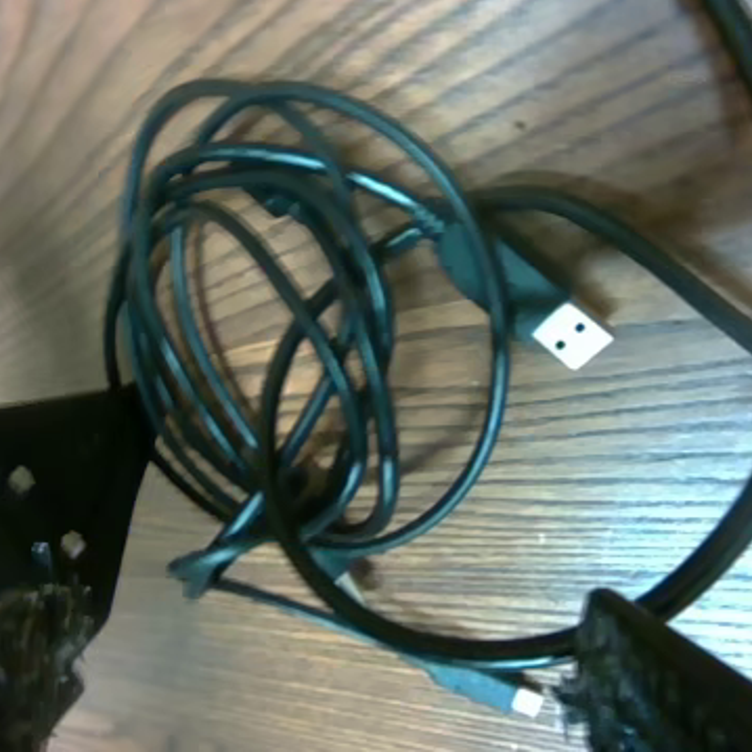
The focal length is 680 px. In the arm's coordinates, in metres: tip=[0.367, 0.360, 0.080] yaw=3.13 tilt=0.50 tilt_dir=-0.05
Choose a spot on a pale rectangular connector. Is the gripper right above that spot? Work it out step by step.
Pale rectangular connector: pixel (572, 334)
Where the gripper would land: (492, 404)
Gap right in the image ≈ 0.015 m
Gap up in the image ≈ 0.019 m
Image right, in the arm's axes = (cos(yaw), sin(yaw)) = (cos(3.13), sin(3.13)) = (-1.000, 0.012)
Image up, in the arm's axes = (-sin(yaw), cos(yaw)) = (-0.012, -1.000)
Move = gap right · image right + gap up · image up = 0.015 · (-1.000, 0.012) + 0.019 · (-0.012, -1.000) = (-0.015, -0.019) m
Target = tip + move = (0.367, 0.360) + (-0.015, -0.019) = (0.352, 0.341) m
Distance to move = √((-0.015)² + (-0.019)²) = 0.024 m
Lined up (within 0.02 m)? 0.024 ≥ 0.02, so no
